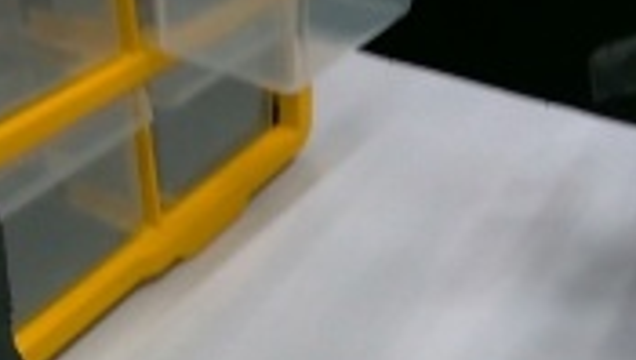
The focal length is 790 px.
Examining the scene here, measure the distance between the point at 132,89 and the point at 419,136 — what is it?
0.235 metres

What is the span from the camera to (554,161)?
0.506 metres

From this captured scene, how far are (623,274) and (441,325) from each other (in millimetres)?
109

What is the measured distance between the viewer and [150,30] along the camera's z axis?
1.137ft

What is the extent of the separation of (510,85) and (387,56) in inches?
4.38

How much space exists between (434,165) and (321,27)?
19.5 cm

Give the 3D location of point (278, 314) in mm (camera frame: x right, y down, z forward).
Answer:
(-20, 66, 387)

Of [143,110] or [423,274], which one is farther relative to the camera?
[423,274]

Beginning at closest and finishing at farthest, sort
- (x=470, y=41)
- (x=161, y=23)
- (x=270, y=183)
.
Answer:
1. (x=161, y=23)
2. (x=270, y=183)
3. (x=470, y=41)

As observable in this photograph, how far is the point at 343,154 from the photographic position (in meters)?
0.508

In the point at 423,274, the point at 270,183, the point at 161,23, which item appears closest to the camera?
the point at 161,23

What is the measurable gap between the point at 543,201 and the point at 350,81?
187 millimetres

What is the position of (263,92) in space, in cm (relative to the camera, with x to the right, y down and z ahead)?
(-3.1, -5.0, 46.1)

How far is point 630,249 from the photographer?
1.418 feet

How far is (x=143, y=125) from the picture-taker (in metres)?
0.353

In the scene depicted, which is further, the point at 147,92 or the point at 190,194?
the point at 190,194

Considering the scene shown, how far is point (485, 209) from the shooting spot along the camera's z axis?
46.2 centimetres

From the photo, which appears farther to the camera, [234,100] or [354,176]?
[354,176]

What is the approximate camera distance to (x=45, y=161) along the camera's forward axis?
31.2 centimetres

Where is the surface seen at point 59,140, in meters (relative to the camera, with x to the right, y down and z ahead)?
(-0.103, -0.016, 0.318)

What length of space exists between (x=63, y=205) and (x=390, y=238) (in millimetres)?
180

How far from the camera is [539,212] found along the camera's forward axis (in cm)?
45.9

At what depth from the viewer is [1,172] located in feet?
0.976
